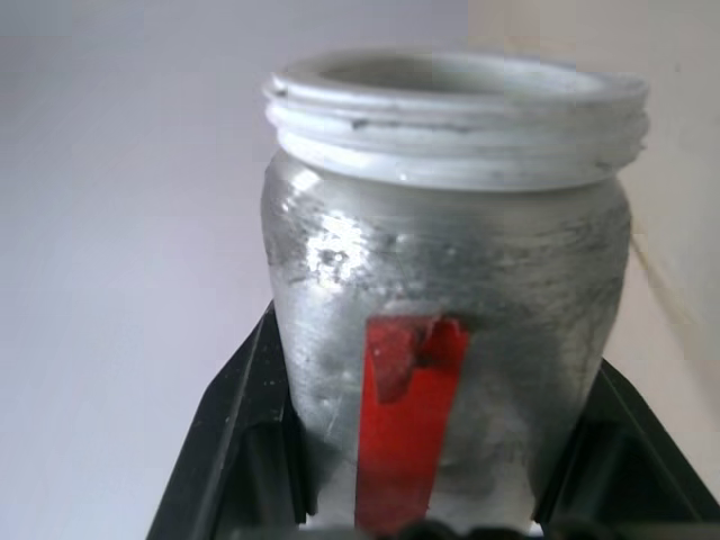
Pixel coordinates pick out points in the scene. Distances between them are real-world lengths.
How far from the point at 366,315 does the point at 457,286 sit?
0.038 ft

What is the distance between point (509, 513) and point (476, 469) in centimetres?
1.5

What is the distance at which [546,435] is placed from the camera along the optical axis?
6.1cm

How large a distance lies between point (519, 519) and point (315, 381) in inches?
1.61

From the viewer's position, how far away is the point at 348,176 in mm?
54

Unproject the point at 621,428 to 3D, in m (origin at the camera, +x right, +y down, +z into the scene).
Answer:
(0.036, 0.022, 0.061)

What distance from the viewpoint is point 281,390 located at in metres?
0.063

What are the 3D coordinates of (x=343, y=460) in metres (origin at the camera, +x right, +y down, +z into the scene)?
(-0.002, 0.026, 0.060)

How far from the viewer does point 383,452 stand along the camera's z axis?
0.188 ft

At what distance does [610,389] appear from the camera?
66 millimetres

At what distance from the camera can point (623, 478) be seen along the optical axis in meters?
0.061

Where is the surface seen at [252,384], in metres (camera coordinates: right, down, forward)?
(-0.016, 0.016, 0.065)

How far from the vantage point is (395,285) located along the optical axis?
0.173 feet

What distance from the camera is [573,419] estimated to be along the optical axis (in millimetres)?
62

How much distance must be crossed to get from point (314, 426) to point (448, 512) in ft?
0.077

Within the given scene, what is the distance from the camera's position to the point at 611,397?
6.5 cm

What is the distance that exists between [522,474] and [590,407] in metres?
0.014
